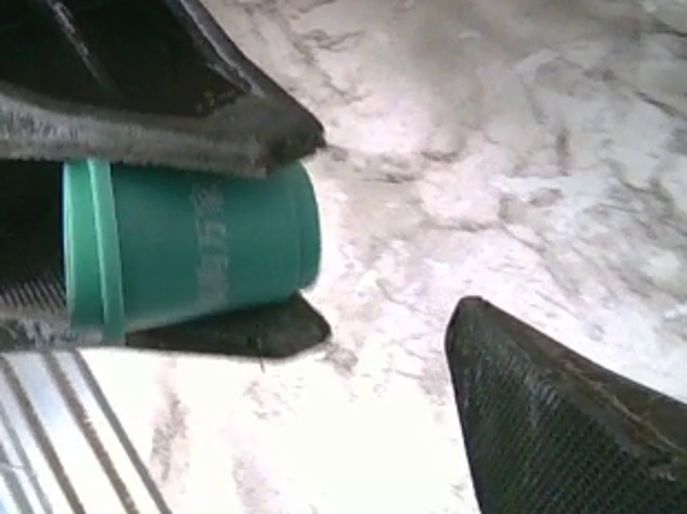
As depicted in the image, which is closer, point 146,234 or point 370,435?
point 146,234

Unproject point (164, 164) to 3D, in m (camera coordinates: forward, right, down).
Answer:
(0.138, -0.029, -0.015)

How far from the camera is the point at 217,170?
133 millimetres

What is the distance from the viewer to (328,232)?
1.316ft

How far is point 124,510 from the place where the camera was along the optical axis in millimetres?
429

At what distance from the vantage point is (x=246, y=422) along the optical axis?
0.406 m

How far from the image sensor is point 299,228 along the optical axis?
146mm

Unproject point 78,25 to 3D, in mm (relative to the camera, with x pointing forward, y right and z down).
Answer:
(152, -48, -42)

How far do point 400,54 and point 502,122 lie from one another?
59 millimetres

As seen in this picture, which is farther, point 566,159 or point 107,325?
point 566,159

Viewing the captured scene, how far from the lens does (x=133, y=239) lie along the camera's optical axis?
134mm

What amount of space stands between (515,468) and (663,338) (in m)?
0.234

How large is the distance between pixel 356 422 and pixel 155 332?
23.9 centimetres

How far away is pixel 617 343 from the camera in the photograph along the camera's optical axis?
342mm

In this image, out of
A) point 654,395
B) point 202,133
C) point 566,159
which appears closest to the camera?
point 654,395

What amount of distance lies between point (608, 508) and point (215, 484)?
0.338 meters

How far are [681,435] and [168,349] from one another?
9.2 cm

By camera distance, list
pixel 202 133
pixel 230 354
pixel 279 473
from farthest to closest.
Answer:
1. pixel 279 473
2. pixel 230 354
3. pixel 202 133

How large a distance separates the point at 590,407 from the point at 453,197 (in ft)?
0.922

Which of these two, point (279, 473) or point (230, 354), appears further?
point (279, 473)

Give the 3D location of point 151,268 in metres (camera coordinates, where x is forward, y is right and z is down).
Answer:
(0.136, -0.031, 0.002)

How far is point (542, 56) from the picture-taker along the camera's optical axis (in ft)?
1.213

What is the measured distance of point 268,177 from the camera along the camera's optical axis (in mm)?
145
